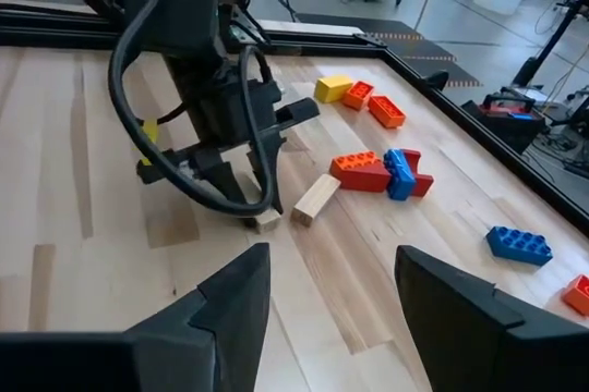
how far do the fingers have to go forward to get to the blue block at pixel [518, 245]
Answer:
0.263 metres from the fingertips.
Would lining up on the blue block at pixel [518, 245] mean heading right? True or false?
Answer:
true
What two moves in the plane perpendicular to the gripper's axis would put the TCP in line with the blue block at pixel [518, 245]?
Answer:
Move the gripper 0.236 metres right and 0.140 metres down.
